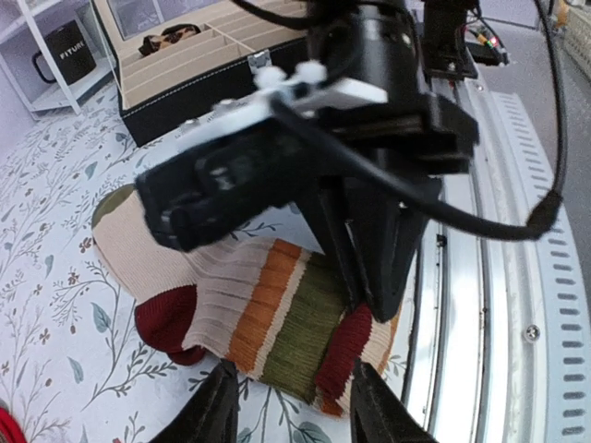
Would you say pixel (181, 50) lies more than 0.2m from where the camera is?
Yes.

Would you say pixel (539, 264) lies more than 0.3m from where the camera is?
No.

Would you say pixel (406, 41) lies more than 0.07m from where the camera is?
Yes.

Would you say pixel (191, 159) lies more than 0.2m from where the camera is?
No.

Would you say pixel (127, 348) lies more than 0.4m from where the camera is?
No.

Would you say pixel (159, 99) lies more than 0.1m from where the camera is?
Yes.

